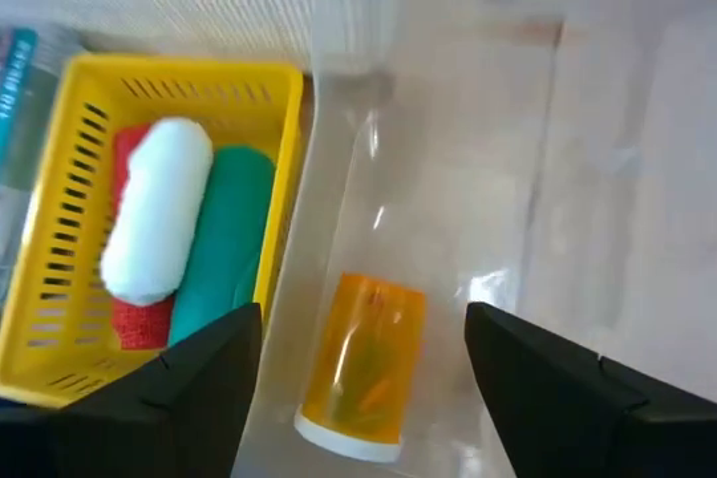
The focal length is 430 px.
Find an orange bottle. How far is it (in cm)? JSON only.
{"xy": [367, 359], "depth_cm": 17.1}
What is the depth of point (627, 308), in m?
0.19
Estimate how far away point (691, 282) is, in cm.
18.8
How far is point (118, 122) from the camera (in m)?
0.22
